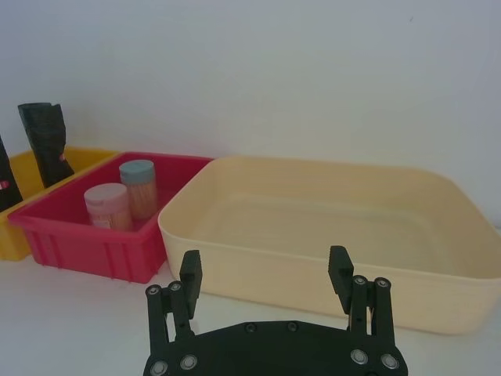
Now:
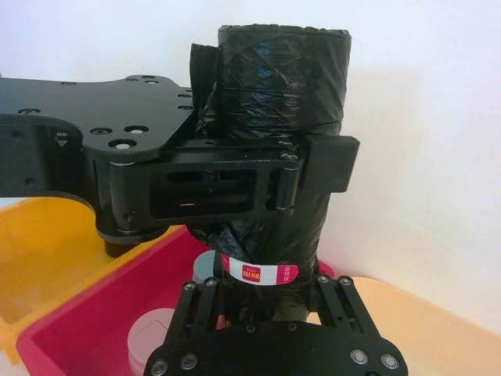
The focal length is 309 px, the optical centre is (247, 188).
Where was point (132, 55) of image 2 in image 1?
[44, 56]
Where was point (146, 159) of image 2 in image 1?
moved
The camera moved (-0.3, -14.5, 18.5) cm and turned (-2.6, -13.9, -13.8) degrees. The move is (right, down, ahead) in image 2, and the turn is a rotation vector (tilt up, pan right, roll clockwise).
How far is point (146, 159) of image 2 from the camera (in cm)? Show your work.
Match in image 1: it moved, so can't triangulate
Estimated depth ≈ 9.0 cm
